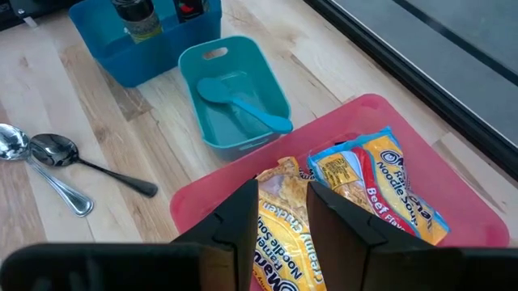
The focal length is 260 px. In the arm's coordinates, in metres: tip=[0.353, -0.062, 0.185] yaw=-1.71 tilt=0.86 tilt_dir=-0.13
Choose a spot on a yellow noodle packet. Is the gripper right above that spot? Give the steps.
Yellow noodle packet: at (285, 234)
Going straight down, the gripper lands at: (272, 245)
Error right in the picture ≈ 0.012 m
Error up in the picture ≈ 0.009 m
Picture right, in the arm's axes = (cos(yaw), sin(yaw)) = (cos(-1.71), sin(-1.71)) = (-0.139, -0.990)
Picture up, in the arm's axes = (-sin(yaw), cos(yaw)) = (0.990, -0.139)
Move = error right · picture right + error up · picture up = 0.012 · (-0.139, -0.990) + 0.009 · (0.990, -0.139) = (0.007, -0.013) m
Target = tip + move = (0.353, -0.062) + (0.007, -0.013) = (0.360, -0.075) m
Distance to move = √(0.007² + (-0.013)²) = 0.015 m
Lined up (within 0.02 m)? 0.015 < 0.02, so yes
